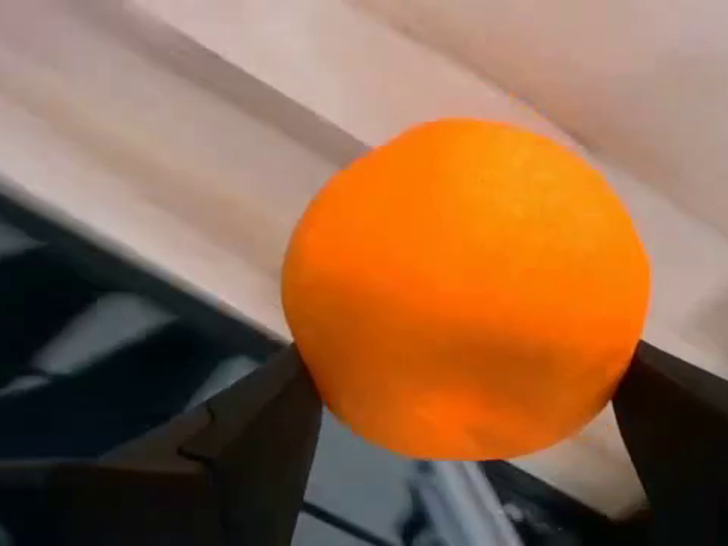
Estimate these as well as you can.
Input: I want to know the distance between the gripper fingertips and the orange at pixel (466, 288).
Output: 3.2 centimetres
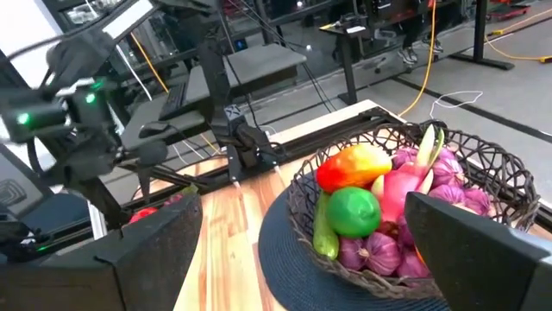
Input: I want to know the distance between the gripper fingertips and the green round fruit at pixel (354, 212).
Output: 25.1 centimetres
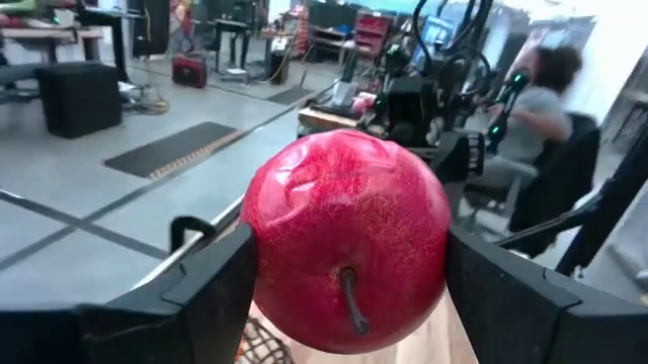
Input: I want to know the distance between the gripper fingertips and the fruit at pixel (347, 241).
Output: 1.5 centimetres
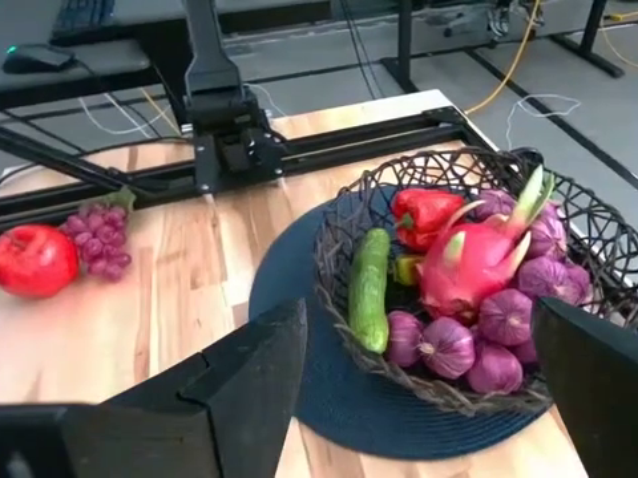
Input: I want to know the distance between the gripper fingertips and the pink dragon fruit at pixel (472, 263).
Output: 28.6 centimetres
